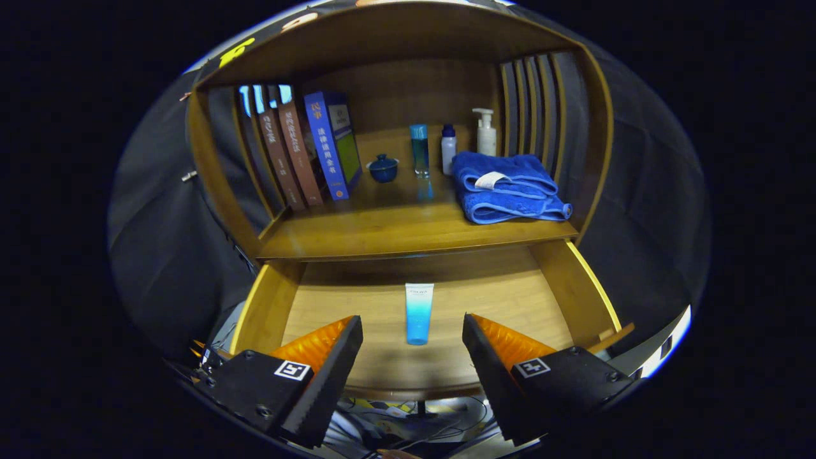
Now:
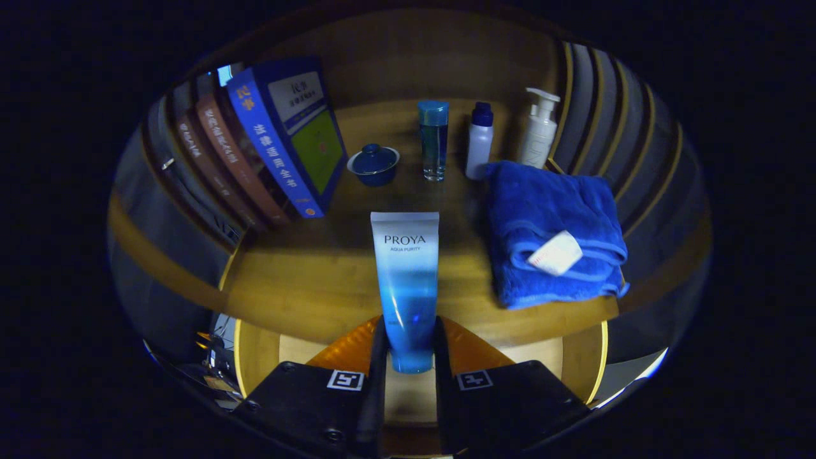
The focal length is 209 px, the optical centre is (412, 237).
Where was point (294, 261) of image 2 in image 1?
[327, 219]
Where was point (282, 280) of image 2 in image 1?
[316, 228]
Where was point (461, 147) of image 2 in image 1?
[438, 158]
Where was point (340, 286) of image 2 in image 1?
[360, 225]
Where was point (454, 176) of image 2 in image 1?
[435, 175]
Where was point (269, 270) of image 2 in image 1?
[306, 225]
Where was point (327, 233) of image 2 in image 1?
[352, 204]
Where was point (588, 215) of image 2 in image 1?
[517, 167]
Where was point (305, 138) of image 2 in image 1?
[342, 144]
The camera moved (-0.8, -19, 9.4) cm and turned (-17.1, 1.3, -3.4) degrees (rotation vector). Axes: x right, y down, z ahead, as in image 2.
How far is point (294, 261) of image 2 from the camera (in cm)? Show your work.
In image 1: (327, 219)
Lens distortion: too large to triangulate
Estimated depth ≈ 23.9 cm
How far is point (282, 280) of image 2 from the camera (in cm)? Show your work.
In image 1: (316, 228)
Lens distortion: too large to triangulate
Estimated depth ≈ 22.3 cm
